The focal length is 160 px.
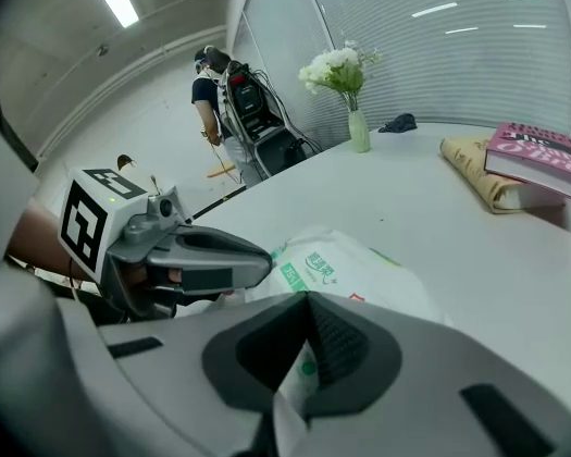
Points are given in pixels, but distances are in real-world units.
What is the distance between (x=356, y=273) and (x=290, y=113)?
1.941m

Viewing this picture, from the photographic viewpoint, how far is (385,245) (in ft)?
0.568

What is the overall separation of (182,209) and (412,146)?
357.5cm

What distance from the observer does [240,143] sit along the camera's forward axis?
80.2 centimetres

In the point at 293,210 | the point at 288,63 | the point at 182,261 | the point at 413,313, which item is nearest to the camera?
the point at 413,313

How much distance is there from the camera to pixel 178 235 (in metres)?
0.156

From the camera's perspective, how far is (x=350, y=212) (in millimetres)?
247

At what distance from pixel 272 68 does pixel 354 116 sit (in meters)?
1.698

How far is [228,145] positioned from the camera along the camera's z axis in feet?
2.944

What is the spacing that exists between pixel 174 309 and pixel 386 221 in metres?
0.273

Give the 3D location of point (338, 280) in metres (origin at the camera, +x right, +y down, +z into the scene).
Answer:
(0.039, 0.039, 0.117)

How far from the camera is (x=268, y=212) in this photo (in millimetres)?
366

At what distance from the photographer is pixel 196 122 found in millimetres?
2481

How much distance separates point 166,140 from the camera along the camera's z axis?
245.5 centimetres

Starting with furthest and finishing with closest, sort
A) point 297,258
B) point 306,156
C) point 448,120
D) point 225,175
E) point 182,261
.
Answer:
point 225,175 → point 306,156 → point 448,120 → point 297,258 → point 182,261

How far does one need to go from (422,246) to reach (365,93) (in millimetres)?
988

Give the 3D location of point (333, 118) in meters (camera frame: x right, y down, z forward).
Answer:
(0.350, -0.843, 1.055)

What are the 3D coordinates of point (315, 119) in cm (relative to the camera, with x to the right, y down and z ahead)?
(25.1, -96.7, 125.1)

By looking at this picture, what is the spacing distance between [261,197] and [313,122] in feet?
4.125

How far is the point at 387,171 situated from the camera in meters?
0.298

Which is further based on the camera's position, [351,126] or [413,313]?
[351,126]

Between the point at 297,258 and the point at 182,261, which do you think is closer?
the point at 182,261

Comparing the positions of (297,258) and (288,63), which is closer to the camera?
(297,258)
